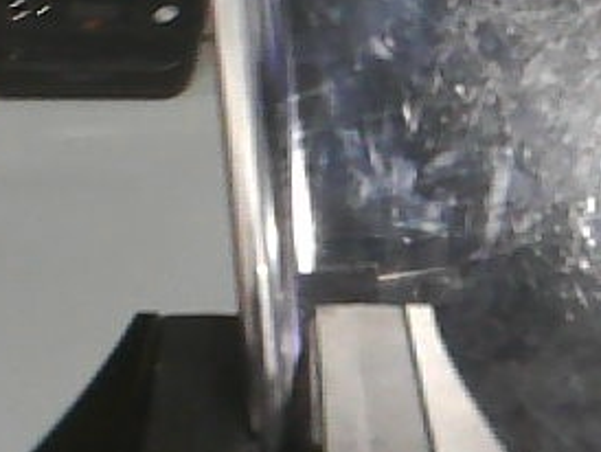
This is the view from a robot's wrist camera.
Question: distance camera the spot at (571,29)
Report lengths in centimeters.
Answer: 15.4 centimetres

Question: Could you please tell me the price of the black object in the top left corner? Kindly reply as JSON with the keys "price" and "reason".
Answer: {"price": null, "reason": "The price can't be told from this photo."}

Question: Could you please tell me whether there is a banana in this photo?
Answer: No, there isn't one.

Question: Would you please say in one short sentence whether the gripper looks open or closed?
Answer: The gripper looks nearly closed, with a thin, shiny, clear edge between its fingers.

